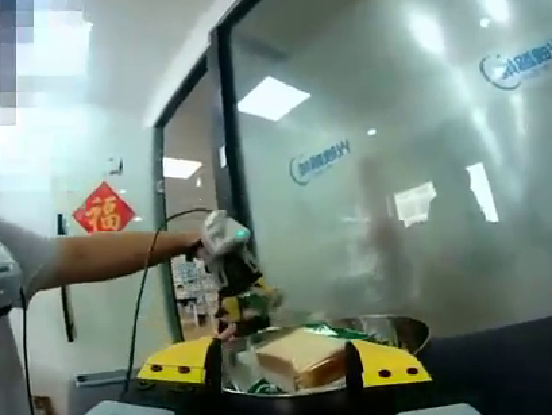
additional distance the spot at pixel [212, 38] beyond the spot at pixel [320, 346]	43 inches.
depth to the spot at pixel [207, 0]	50 inches.
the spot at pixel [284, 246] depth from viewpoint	37 inches.
